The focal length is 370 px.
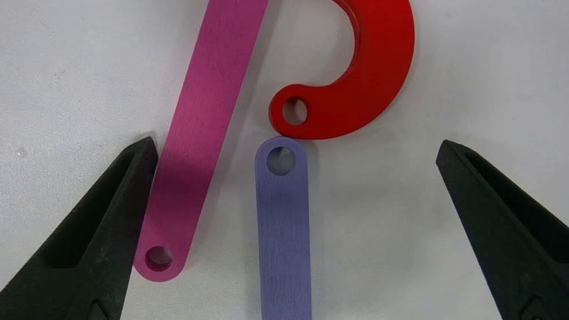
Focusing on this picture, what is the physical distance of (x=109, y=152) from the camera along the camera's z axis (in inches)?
4.82

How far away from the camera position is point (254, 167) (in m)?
0.127

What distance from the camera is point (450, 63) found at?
13.8 cm

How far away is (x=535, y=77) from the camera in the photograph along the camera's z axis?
0.144 metres

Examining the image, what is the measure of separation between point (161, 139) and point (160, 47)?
0.101 ft

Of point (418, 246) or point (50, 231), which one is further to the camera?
point (418, 246)

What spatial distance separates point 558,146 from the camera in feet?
0.485

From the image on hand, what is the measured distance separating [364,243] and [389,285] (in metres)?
0.020

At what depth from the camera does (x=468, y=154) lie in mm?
111

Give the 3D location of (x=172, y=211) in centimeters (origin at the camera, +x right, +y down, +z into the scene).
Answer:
(-3.8, 1.7, 12.1)

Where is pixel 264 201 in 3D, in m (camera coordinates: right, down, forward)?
(-0.007, 0.015, 0.127)

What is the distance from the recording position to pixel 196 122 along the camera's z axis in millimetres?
120

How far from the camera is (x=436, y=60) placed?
13.7 centimetres

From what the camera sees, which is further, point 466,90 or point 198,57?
point 466,90

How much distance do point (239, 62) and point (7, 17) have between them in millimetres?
76

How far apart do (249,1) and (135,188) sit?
70 millimetres

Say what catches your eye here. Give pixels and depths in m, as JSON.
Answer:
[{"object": "red C-curve", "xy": [366, 63], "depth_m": 0.127}, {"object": "short purple strip", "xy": [284, 249], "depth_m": 0.129}, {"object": "pink strip", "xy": [208, 108], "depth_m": 0.120}]
